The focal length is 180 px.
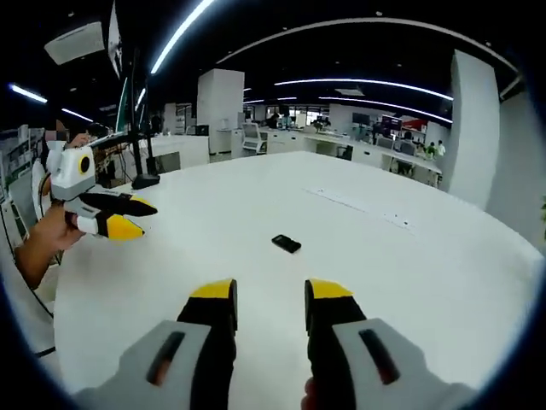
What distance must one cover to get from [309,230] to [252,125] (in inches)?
126.59

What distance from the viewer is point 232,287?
98mm

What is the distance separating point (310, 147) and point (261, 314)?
9.261 ft

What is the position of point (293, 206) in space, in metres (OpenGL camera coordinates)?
(0.044, -0.006, -0.373)

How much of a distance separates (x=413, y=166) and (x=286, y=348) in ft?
15.071

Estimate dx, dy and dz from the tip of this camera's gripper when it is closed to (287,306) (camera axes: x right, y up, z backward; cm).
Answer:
(0.3, -5.0, -3.5)

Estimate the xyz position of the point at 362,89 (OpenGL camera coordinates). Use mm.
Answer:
(2674, 3408, -4085)

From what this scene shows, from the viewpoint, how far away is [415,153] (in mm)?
2722

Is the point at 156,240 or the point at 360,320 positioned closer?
the point at 360,320

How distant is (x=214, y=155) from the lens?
446.6cm

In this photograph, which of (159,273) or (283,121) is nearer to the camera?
(159,273)

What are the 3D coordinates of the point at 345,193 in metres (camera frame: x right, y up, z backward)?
(0.195, 0.026, -0.450)

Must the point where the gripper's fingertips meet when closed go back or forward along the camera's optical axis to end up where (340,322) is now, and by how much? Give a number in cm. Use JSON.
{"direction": "back", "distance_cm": 6.5}

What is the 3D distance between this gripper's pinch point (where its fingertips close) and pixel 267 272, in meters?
0.086

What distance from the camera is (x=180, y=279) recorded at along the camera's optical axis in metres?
0.180

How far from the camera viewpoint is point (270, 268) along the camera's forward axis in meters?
0.212

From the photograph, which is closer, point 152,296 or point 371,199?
point 152,296

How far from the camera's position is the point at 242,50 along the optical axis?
2.865m

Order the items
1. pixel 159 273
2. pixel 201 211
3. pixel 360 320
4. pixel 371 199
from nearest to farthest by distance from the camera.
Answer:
pixel 360 320
pixel 159 273
pixel 201 211
pixel 371 199

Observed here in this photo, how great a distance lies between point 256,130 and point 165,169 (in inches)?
72.04

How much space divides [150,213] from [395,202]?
55.7cm

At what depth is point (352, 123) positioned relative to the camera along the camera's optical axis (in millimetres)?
4468

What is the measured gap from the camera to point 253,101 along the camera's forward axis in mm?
5117

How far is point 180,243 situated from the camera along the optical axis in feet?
0.798

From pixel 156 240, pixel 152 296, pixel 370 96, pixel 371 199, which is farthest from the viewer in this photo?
pixel 370 96

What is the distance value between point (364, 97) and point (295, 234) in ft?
19.317

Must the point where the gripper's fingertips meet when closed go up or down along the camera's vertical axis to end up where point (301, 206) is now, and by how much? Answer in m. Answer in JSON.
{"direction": "up", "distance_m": 0.049}
